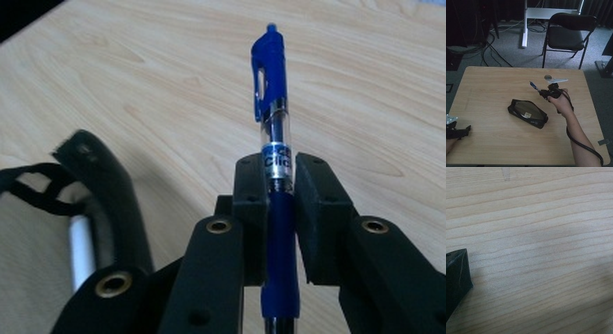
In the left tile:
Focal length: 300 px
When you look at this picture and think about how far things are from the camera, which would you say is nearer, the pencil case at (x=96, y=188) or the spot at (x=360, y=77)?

The pencil case at (x=96, y=188)

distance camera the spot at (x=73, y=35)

Around 40.5 cm

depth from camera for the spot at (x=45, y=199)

Around 22.6 cm

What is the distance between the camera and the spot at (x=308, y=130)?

Around 23.0 cm

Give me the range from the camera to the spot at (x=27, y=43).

Around 42.3 cm

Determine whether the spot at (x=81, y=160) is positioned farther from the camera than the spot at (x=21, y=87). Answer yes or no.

No

